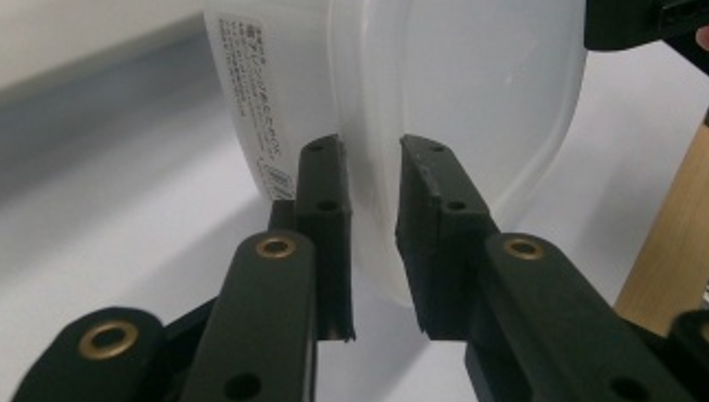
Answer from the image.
Tell me if the point at x=163, y=383 is farther away than the container at x=444, y=58.
Answer: No.
Would the point at x=167, y=350 be farther from the viewpoint than the point at x=387, y=5?
Answer: No.
How far does the camera sit from the point at x=508, y=42 in inches? No need to be exact. Answer in a sentence.
Answer: It's roughly 6 in from the lens.
Are the camera and the point at x=516, y=400 separated by more than 1.4 in?
Answer: Yes.
I'd like to know the distance between the container at x=444, y=58 and the point at x=42, y=207. Use inches. No need to be exact. Answer in a sentence.
Answer: I'd say 6 in.
Tell me how far into the scene the point at x=477, y=106 sits, measured from the camera. Use inches. No need to be exact. Tell me briefly.
Answer: Somewhere near 6 in.
Estimate the camera's range to the point at x=42, y=207. Use inches. No need to be exact. Tell me briefly.
Answer: Looks like 7 in.
How far do you reckon the point at x=163, y=383 is from the point at x=477, y=106 in inches? No need to be exact. Answer in a sentence.
Answer: My estimate is 5 in.
